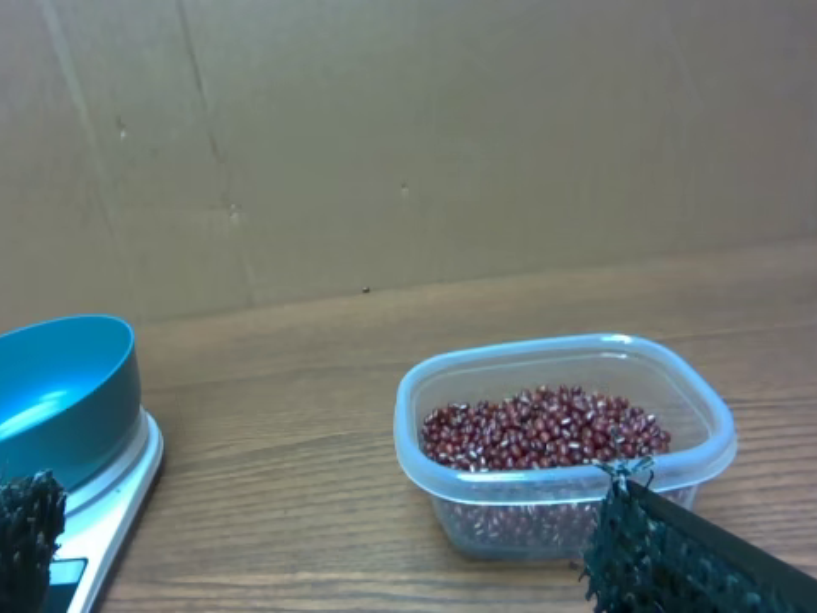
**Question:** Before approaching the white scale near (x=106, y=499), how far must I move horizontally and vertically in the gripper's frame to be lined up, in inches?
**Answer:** Left: 5.9 inches; down: 7.6 inches.

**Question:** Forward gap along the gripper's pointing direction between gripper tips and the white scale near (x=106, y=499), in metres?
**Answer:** 0.199 metres.

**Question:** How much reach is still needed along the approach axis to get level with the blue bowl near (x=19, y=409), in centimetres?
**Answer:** 28.4 centimetres.

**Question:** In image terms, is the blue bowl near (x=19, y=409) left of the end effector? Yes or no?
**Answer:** Yes.

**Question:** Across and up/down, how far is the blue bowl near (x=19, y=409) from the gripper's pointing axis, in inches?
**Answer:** Left: 9.8 inches; down: 7.2 inches.

